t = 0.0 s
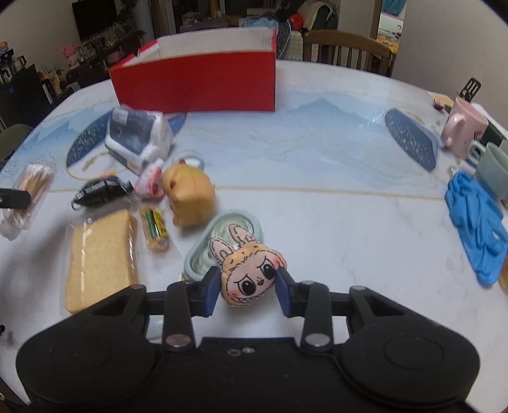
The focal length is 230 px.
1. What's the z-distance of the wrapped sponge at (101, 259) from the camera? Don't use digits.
Eighteen centimetres.
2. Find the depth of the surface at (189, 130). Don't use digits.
Thirty-three centimetres.
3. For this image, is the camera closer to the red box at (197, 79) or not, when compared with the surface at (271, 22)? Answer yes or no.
Yes.
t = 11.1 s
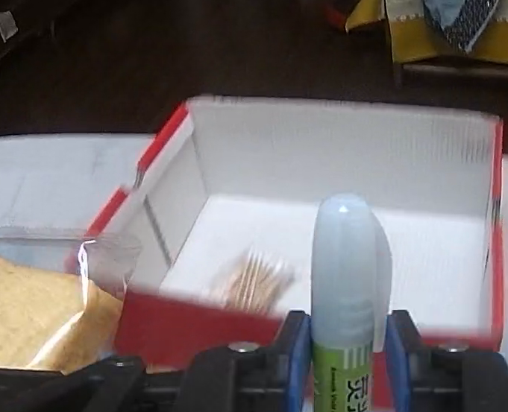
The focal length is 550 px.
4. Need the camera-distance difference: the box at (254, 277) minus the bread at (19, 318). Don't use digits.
Twenty-six centimetres.
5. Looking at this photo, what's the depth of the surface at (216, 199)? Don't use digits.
Fifty-five centimetres.
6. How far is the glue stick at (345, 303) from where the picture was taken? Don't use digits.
Thirteen centimetres.
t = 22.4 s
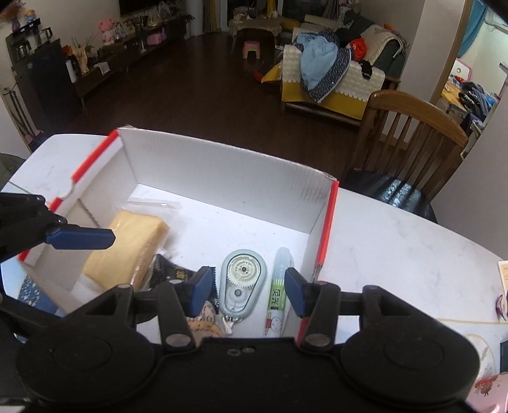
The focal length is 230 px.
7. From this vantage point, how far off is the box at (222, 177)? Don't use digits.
Twenty-eight centimetres.
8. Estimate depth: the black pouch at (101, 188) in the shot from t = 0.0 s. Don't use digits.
Twenty-two centimetres.
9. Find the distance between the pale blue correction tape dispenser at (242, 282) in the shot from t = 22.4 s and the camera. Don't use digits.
Twenty-six centimetres.
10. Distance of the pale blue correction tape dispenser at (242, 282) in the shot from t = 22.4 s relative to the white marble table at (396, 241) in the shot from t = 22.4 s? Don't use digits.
Twenty-four centimetres.
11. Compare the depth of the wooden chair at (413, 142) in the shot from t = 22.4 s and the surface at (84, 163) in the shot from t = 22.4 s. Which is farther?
The wooden chair at (413, 142) in the shot from t = 22.4 s.
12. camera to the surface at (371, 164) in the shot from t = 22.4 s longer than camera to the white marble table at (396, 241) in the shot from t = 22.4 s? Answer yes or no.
Yes.
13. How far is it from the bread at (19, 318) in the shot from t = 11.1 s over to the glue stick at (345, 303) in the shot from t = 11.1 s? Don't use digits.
Fourteen centimetres.
